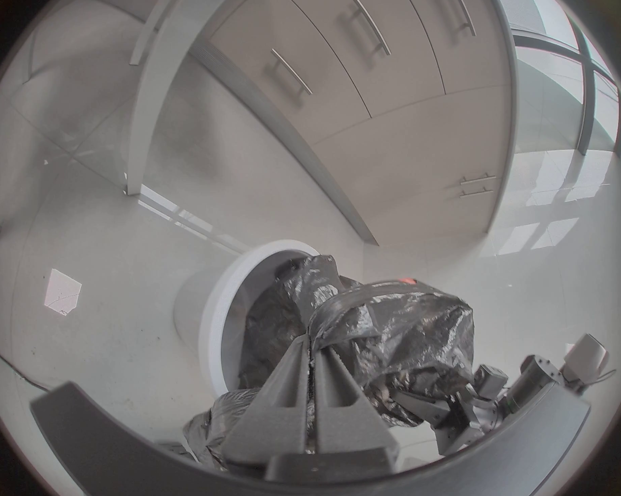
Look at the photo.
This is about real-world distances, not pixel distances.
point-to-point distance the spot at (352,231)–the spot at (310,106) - 75.4 centimeters
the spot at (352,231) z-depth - 106.0 centimeters
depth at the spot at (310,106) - 42.4 centimeters
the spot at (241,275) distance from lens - 15.0 centimeters
